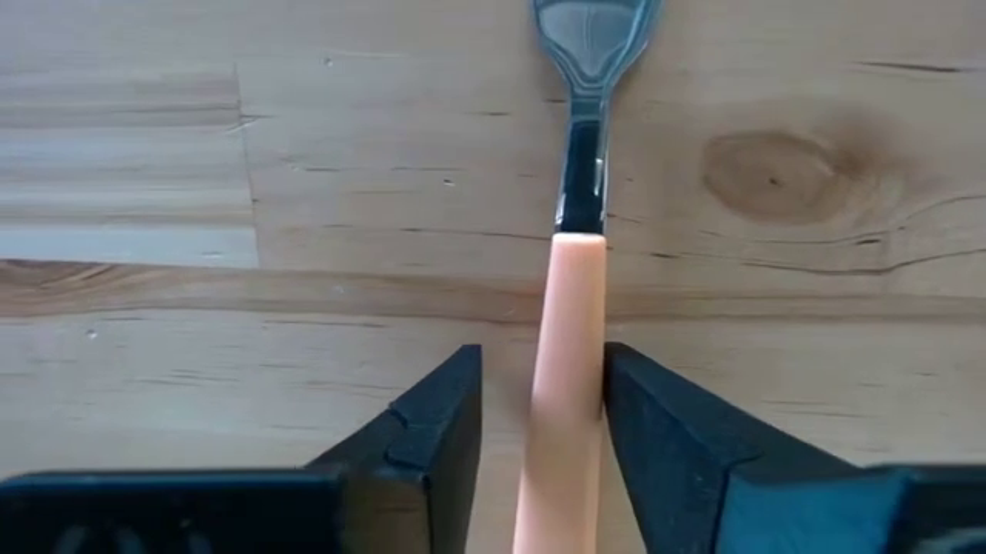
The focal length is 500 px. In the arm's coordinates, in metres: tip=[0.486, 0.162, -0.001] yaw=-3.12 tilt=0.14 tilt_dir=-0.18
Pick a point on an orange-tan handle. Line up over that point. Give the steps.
Orange-tan handle: pixel (560, 476)
Where the gripper would land: (552, 363)
Offset right in the picture ~ 0.003 m
Offset up in the picture ~ -0.015 m
Picture right, in the arm's axes = (cos(yaw), sin(yaw)) = (cos(-3.12), sin(-3.12)) = (-1.000, -0.022)
Picture up, in the arm's axes = (-sin(yaw), cos(yaw)) = (0.022, -1.000)
Move = offset right * picture right + offset up * picture up = 0.003 * (-1.000, -0.022) + (-0.015) * (0.022, -1.000) = (-0.003, 0.015) m
Goal = tip + move = (0.486, 0.162) + (-0.003, 0.015) = (0.483, 0.177) m
Distance to move = sqrt((-0.003)**2 + 0.015**2) = 0.015 m
Lined up before the move (within 0.02 m)? 0.015 < 0.02, so yes
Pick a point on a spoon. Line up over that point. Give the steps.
Spoon: pixel (593, 31)
Where the gripper would land: (552, 363)
Offset right in the picture ~ 0.005 m
Offset up in the picture ~ 0.065 m
Picture right, in the arm's axes = (cos(yaw), sin(yaw)) = (cos(-3.12), sin(-3.12)) = (-1.000, -0.022)
Picture up, in the arm's axes = (-sin(yaw), cos(yaw)) = (0.022, -1.000)
Move = offset right * picture right + offset up * picture up = 0.005 * (-1.000, -0.022) + 0.065 * (0.022, -1.000) = (-0.004, -0.065) m
Goal = tip + move = (0.486, 0.162) + (-0.004, -0.065) = (0.482, 0.097) m
Distance to move = sqrt((-0.004)**2 + (-0.065)**2) = 0.065 m
Lined up before the move (within 0.02 m)? 0.065 >= 0.02, so no
